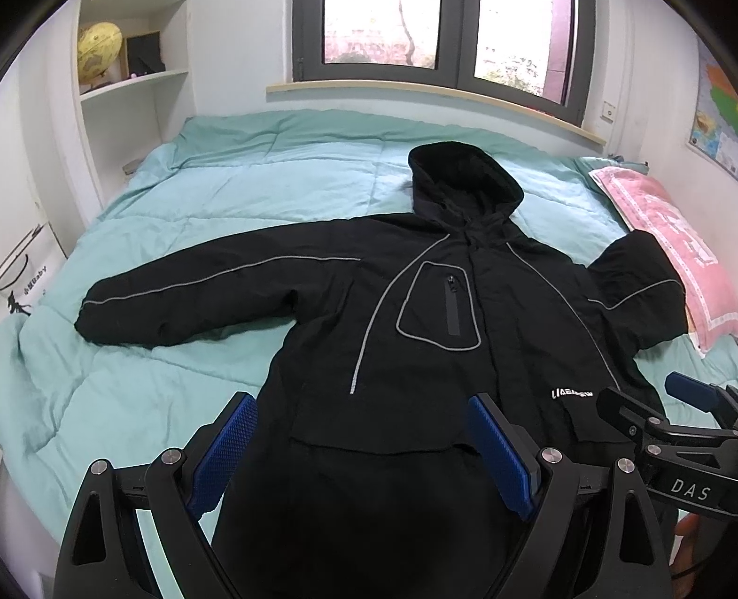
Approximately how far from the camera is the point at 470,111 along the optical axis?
0.742 metres

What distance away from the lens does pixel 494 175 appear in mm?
505

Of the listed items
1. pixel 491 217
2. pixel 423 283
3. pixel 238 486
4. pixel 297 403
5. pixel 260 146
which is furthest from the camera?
pixel 260 146

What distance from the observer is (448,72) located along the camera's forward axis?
73.6cm

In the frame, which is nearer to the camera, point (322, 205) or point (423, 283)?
point (423, 283)

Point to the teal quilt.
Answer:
[192,200]

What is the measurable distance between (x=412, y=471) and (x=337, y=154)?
694mm

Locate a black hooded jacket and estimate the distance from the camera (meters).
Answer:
(431, 341), 0.276 meters

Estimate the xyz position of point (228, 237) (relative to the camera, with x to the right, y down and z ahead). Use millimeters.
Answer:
(-202, -92, 379)

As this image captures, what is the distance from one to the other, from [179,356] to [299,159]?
55.7 cm

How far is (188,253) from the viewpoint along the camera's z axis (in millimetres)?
345

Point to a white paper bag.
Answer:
[23,285]

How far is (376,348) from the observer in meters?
0.274

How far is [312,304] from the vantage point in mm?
304

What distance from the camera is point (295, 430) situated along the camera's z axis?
21.0cm

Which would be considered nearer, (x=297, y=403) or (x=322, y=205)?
(x=297, y=403)

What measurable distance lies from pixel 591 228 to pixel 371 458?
684mm

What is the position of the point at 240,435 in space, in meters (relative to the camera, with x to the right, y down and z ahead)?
(-0.047, 0.049, 0.090)

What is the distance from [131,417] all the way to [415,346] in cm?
29.8

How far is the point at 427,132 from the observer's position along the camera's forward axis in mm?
753

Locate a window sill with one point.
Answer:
(418, 87)
